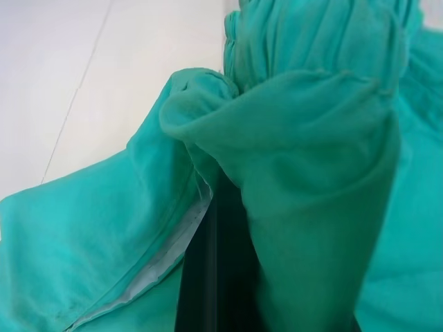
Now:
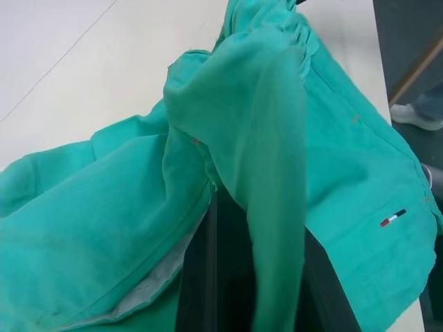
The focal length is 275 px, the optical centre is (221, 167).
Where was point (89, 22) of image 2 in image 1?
[101, 51]
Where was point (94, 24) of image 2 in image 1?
[106, 51]
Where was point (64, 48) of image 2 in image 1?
[84, 90]
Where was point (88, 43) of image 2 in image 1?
[107, 76]
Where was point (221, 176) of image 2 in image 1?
moved
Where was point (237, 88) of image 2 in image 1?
moved
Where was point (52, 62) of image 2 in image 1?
[77, 111]
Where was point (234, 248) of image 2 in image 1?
on the gripper
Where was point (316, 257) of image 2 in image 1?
on the gripper
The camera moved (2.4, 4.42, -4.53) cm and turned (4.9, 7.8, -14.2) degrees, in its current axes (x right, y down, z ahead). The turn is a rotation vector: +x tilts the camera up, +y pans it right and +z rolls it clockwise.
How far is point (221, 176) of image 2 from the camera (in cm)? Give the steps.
Same point in image 1: it moved, so can't triangulate
Depth ≈ 7.7 cm
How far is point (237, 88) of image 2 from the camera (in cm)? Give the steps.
Same point in image 1: it moved, so can't triangulate
Depth ≈ 6.8 cm
